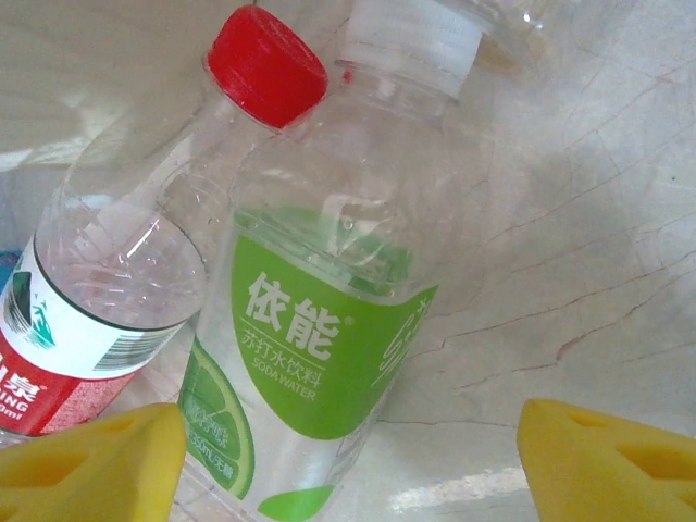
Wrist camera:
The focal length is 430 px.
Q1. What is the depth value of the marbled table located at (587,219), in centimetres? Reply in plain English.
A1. About 12.0 centimetres from the camera.

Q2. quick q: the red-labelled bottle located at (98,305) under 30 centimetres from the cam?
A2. Yes.

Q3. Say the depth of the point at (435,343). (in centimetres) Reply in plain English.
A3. 14.7 centimetres from the camera.

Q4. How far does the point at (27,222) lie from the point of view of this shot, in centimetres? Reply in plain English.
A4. Roughly 25.2 centimetres from the viewpoint.

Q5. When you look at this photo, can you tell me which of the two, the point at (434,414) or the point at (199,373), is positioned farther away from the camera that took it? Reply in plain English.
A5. The point at (434,414) is more distant.

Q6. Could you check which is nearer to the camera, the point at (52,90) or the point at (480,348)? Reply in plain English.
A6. The point at (480,348) is closer to the camera.

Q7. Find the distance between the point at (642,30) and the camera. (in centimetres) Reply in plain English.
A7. It's roughly 10.8 centimetres from the lens.

